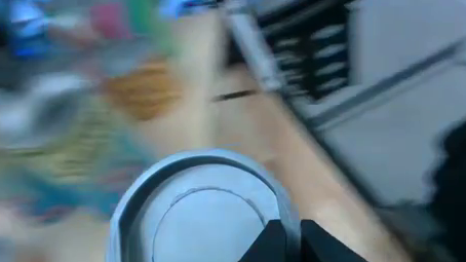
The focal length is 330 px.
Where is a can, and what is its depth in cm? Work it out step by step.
Location: (199, 204)
Opposite edges: (111, 225), (299, 225)
Size in pixels = 299 - 111 = 188 px
Actual size: about 6.2 cm
Distance from the camera = focal length * actual size / size in pixels = 330 * 6.2 / 188 = 10.9 cm
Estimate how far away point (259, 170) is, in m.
0.110
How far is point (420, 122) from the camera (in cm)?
141.2
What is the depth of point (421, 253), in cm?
31.7
